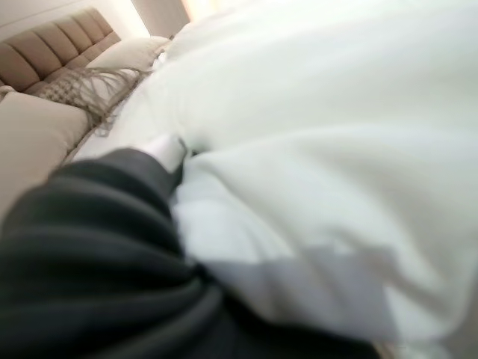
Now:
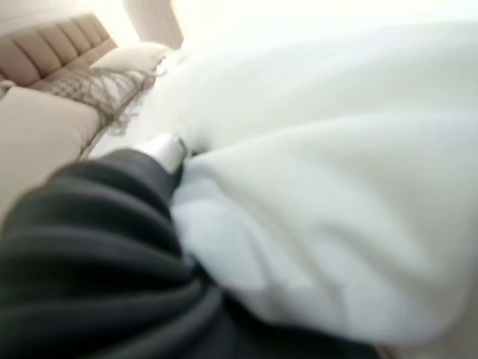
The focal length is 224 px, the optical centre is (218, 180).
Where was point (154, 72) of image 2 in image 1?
[150, 68]
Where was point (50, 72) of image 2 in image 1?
[49, 73]
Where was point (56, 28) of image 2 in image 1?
[55, 28]
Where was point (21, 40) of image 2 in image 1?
[19, 44]
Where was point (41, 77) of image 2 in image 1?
[40, 79]
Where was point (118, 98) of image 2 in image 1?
[107, 99]
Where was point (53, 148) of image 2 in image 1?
[38, 153]
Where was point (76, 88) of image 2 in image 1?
[67, 91]
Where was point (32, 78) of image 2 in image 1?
[31, 80]
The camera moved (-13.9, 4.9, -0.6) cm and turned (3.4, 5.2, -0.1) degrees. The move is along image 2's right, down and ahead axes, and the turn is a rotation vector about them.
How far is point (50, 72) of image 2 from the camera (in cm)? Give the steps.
In image 1: (49, 73)
Lens distortion: small
Without the rotation = (49, 73) rotated by (-3.4, -5.2, 0.1) degrees = (20, 81)
Disparity in x = 20 - 50 = -30 px
Pixels from centre = 20 - 218 = -198 px
Depth = (focal length × move right - pixels from centre × move ahead) / disparity = (224 × (-13.9) - (-198) × (-0.6)) / (-30) = (-3113.6 - 118.8) / (-30) = -3232.4 / (-30) = 107.7 cm
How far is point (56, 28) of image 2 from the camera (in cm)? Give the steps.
In image 1: (55, 28)
Lens distortion: small
Without the rotation = (55, 28) rotated by (-3.4, -5.2, 0.1) degrees = (29, 36)
Disparity in x = 29 - 56 = -27 px
Pixels from centre = 29 - 218 = -189 px
Depth = (focal length × move right - pixels from centre × move ahead) / disparity = (224 × (-13.9) - (-189) × (-0.6)) / (-27) = (-3113.6 - 113.4) / (-27) = -3227 / (-27) = 119.5 cm
